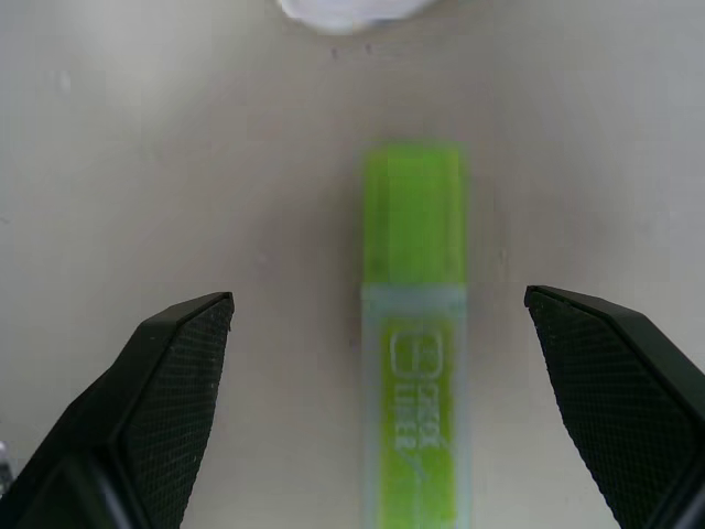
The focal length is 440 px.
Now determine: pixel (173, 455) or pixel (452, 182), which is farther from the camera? Pixel (452, 182)
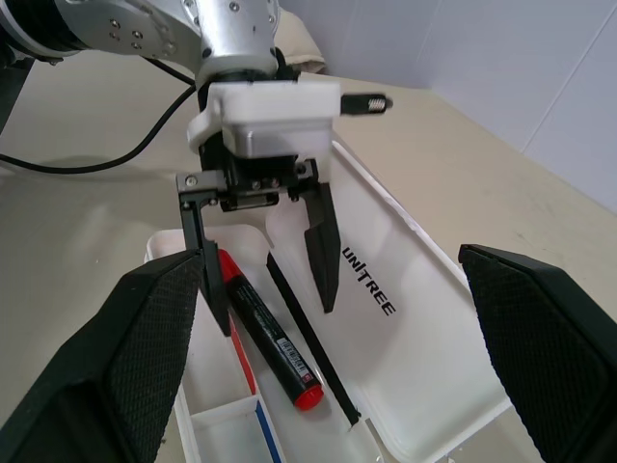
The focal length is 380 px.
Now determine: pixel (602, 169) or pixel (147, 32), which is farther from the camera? Pixel (602, 169)
